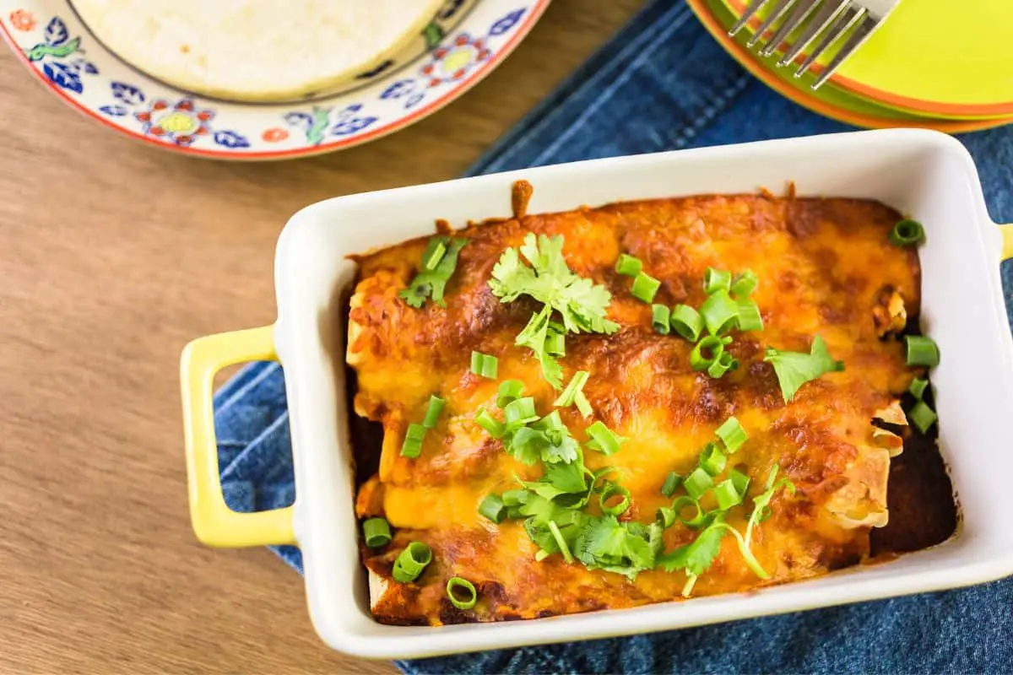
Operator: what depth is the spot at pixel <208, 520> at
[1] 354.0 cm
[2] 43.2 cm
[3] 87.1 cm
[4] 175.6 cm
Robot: 2
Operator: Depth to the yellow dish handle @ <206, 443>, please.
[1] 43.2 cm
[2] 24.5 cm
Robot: 1
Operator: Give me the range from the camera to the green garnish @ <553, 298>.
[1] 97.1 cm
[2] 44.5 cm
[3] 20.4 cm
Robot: 2
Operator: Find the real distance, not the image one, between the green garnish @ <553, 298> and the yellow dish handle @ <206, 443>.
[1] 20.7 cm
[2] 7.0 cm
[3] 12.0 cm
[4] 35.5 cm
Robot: 3
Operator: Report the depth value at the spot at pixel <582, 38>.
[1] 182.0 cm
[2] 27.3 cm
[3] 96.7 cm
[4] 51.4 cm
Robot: 4
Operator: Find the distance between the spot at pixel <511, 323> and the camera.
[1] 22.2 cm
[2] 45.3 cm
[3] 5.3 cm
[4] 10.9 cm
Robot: 2
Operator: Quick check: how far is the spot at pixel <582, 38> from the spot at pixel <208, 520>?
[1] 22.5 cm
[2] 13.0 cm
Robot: 1
